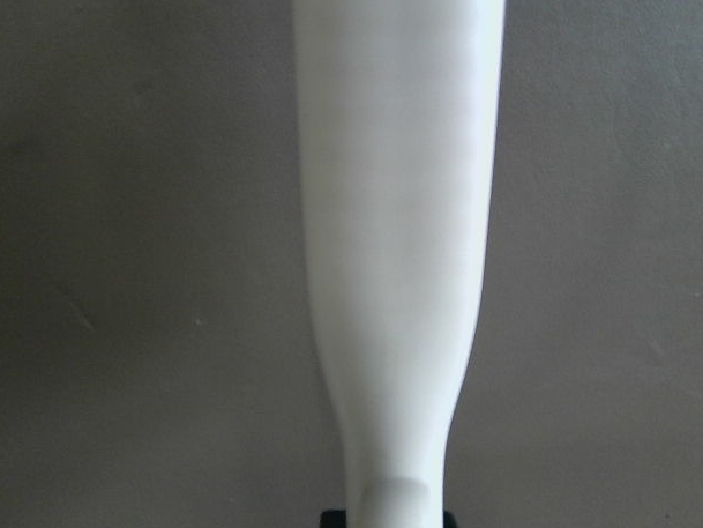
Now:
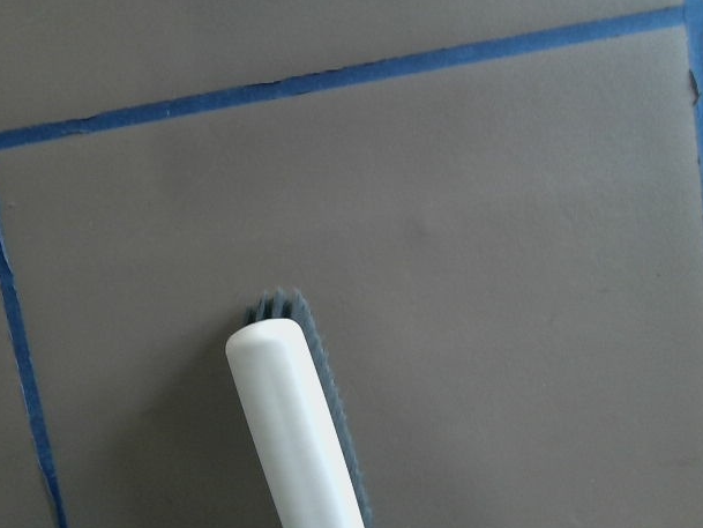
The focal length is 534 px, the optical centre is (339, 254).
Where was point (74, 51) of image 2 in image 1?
out of view
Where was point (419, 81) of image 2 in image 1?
out of view
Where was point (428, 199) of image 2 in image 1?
out of view
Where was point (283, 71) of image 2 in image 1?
out of view
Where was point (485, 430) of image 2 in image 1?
[563, 212]
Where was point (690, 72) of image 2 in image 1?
out of view
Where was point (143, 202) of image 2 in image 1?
out of view
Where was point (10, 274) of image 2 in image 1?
out of view
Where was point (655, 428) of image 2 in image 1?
out of view
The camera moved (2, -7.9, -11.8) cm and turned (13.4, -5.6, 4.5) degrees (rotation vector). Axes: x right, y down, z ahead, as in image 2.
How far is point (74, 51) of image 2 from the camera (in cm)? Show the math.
Same point in image 1: out of view, so can't triangulate
Estimated depth ≈ 30.1 cm
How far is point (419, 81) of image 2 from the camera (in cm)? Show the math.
Same point in image 1: out of view, so can't triangulate
Estimated depth ≈ 29.2 cm
